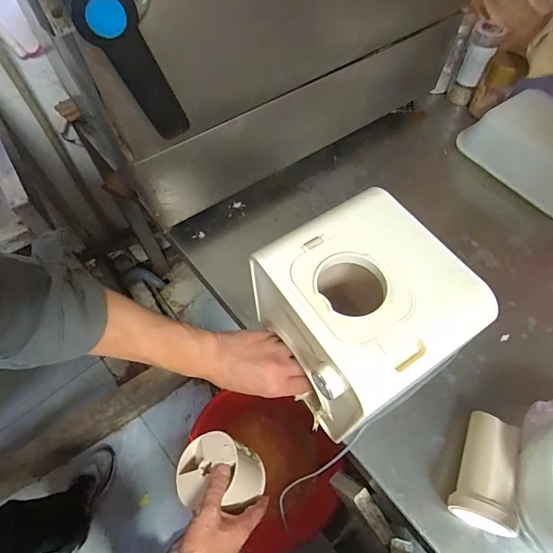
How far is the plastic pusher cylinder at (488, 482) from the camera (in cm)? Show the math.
Edges: (506, 423), (478, 529)
True span: about 13.1 cm
Apparent span = sqrt((506 - 478)^2 + (529 - 423)^2) = 110 px
Focal length: about 380 px
Depth = focal length * true span / apparent span = 380 * 13.1 / 110 = 45.3 cm
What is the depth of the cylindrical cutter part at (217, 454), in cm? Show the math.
Edges: (175, 472), (265, 472)
True span: about 13.2 cm
Apparent span = 265 - 175 = 90 px
Depth = focal length * true span / apparent span = 380 * 13.2 / 90 = 55.7 cm
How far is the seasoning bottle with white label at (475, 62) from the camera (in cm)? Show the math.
Edges: (491, 23), (455, 104)
True span: about 18.8 cm
Apparent span = sqrt((491 - 455)^2 + (104 - 23)^2) = 89 px
Depth = focal length * true span / apparent span = 380 * 18.8 / 89 = 80.3 cm
